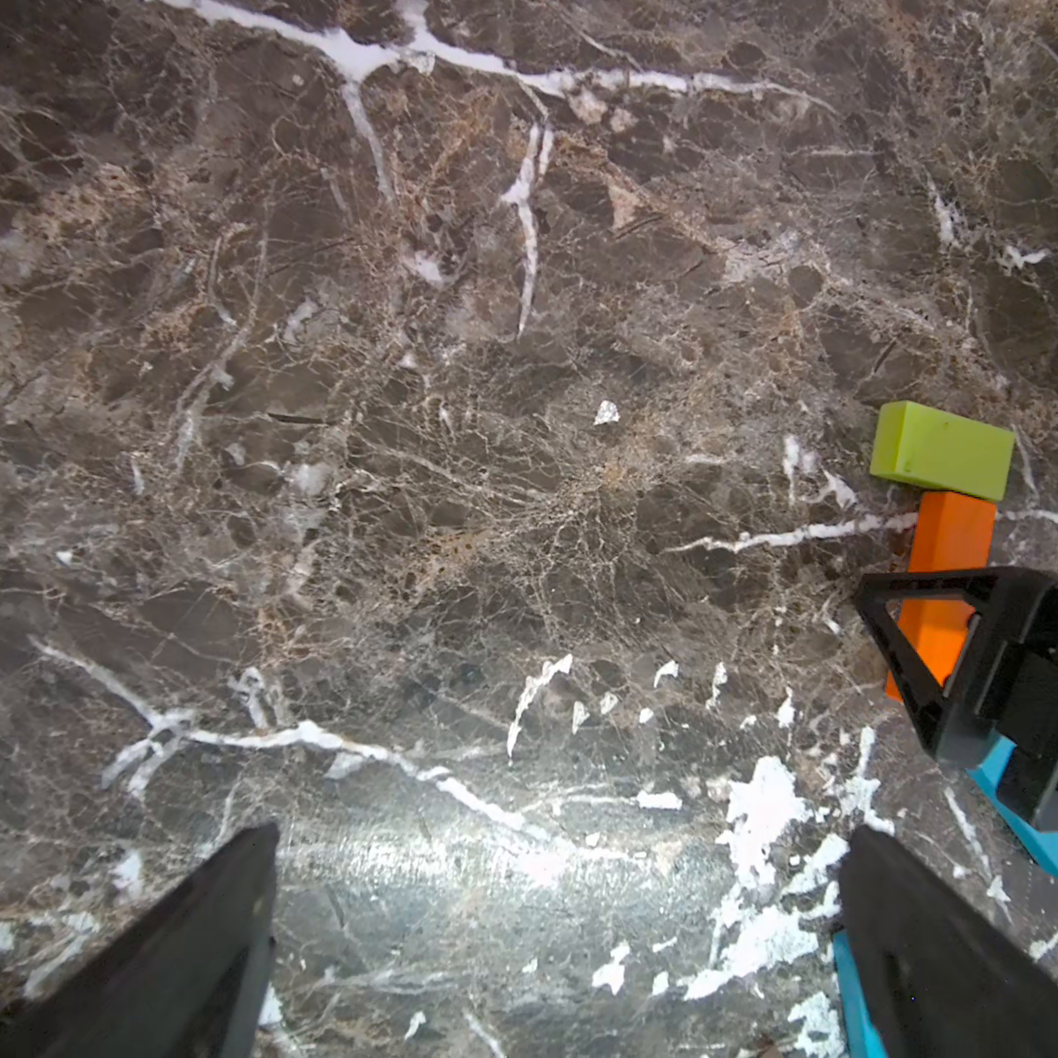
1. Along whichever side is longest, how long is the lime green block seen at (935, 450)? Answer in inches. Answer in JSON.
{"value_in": 2.5}
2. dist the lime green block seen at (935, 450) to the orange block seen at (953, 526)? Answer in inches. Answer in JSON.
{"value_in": 1.3}
